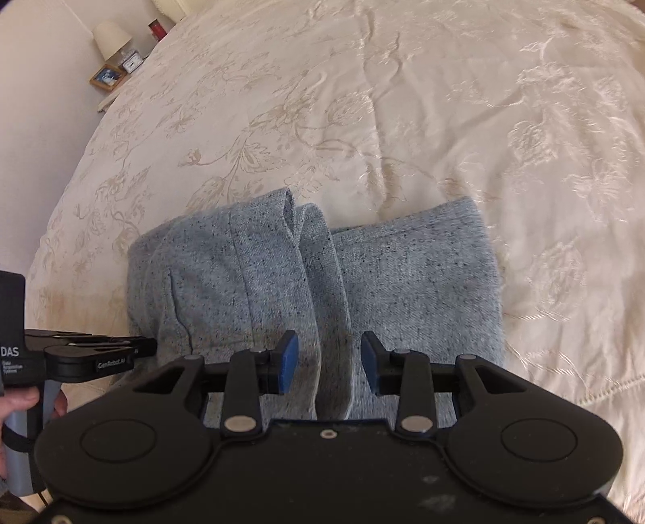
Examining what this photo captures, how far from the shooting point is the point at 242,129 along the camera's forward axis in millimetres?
333

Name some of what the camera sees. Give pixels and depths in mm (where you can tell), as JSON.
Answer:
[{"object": "embroidered bedspread", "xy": [403, 100], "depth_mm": 271}, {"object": "pants", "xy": [241, 282], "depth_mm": 179}, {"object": "lamp", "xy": [113, 38]}]

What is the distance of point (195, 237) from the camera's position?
19.4cm

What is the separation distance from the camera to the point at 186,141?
36.8cm

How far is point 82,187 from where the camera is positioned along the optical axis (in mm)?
476

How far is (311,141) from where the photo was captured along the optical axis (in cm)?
28.5

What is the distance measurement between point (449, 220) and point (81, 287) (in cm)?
48.6

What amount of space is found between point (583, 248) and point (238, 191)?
31.7 cm

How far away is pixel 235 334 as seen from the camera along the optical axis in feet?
0.575

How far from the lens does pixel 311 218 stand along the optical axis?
0.586ft

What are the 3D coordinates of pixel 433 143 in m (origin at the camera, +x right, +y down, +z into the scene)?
(0.091, -0.109, 0.240)

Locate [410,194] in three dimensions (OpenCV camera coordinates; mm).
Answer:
(63, -59, 230)

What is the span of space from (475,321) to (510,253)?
0.062 m

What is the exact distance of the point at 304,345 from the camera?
0.536 ft

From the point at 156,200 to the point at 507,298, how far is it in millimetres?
393

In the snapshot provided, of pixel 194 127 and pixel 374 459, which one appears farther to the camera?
pixel 194 127

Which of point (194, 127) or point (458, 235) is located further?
point (194, 127)

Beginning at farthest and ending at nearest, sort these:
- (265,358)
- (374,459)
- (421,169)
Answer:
(421,169)
(265,358)
(374,459)
